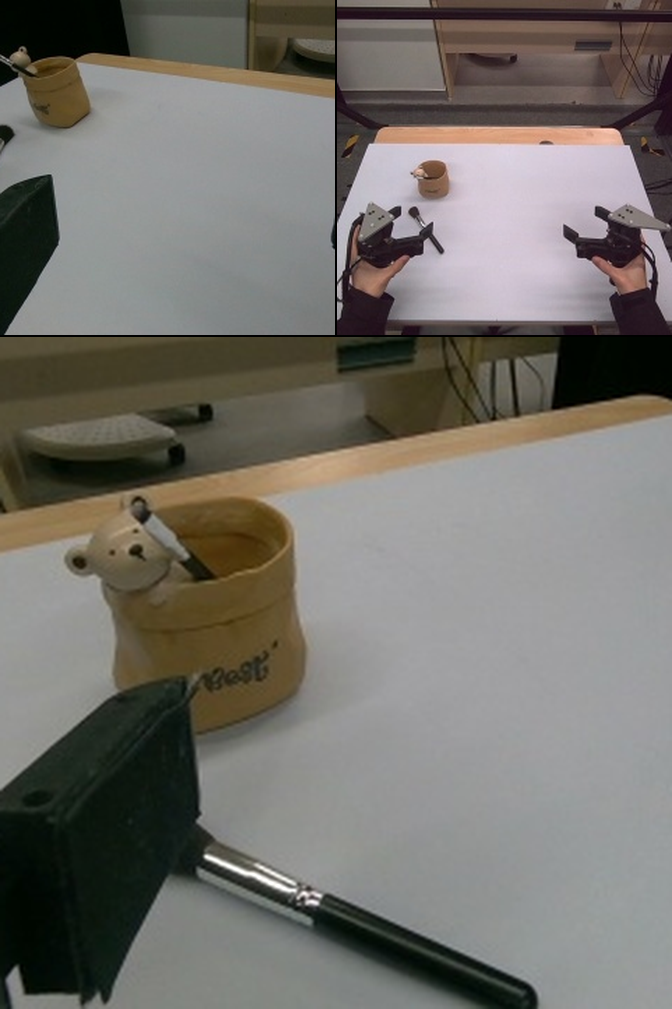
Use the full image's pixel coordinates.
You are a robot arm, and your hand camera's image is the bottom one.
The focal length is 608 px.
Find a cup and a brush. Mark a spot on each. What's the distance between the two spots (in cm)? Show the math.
Cup: pixel (206, 612), depth ~ 22.2 cm
Brush: pixel (343, 918), depth ~ 19.6 cm
Offset across the image ~ 11.4 cm
Depth offset = 22.2 - 19.6 = 2.6 cm
Straight-line distance = sqrt(offset across the image**2 + depth offset**2) = sqrt(11.4**2 + 2.6**2) = 11.7 cm
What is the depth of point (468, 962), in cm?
18.7
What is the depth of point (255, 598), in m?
0.231
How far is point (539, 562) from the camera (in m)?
0.373
